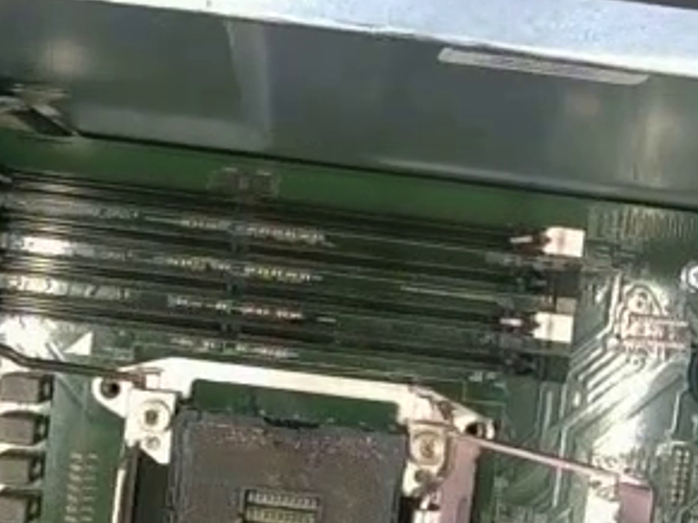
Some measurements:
socket position in the image = [284, 517]
pixel of the thin lever rod = [543, 457]
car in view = no
